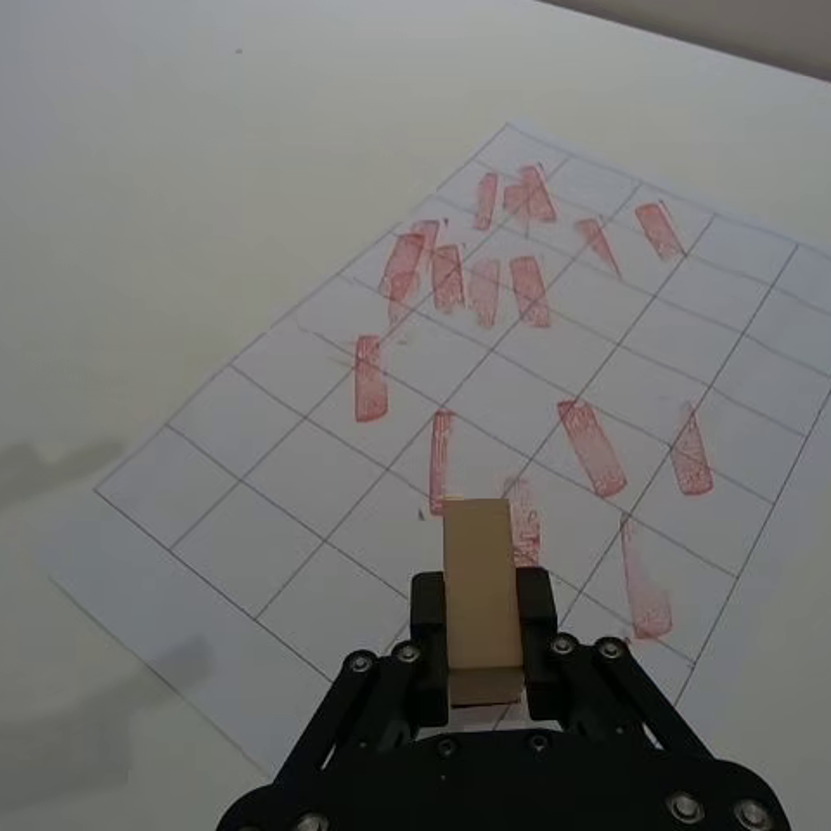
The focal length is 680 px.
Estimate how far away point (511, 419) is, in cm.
25.3
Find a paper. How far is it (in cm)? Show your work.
Pixel: (570, 341)
Edge pixels: (230, 360), (728, 599)
Size in pixels = sqrt((728 - 230)^2 + (599 - 360)^2) = 552 px
Actual size: about 20.3 cm
Distance = focal length * actual size / size in pixels = 680 * 20.3 / 552 = 25.0 cm
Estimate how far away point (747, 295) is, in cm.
28.1
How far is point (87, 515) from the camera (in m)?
0.241
